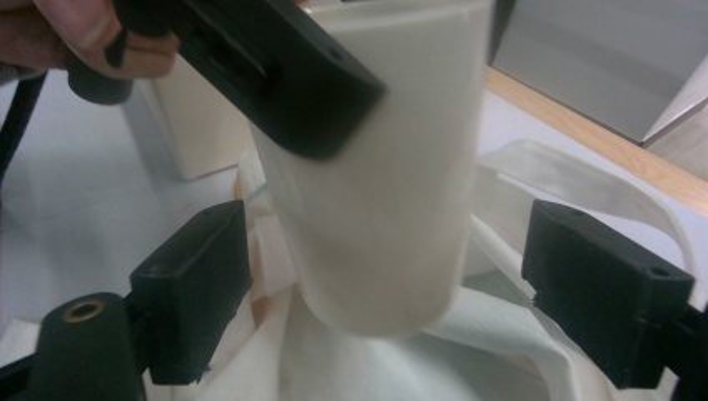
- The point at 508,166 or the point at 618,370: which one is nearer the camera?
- I'd say the point at 618,370.
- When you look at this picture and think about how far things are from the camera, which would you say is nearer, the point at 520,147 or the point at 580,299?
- The point at 580,299, I think.
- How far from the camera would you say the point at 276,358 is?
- The depth is 168 millimeters.
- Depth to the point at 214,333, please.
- Approximately 73 millimeters.
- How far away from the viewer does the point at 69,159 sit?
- Looks like 307 millimeters.
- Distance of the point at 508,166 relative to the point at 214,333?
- That's roughly 172 millimeters.
